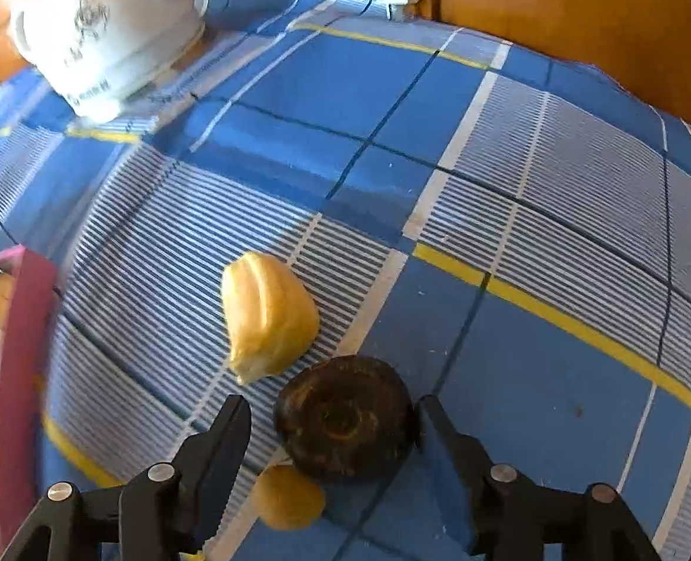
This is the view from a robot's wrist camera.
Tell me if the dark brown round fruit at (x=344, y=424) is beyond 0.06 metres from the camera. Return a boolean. true
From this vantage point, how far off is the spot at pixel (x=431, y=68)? 0.20 metres
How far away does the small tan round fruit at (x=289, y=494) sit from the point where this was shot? 0.10 metres
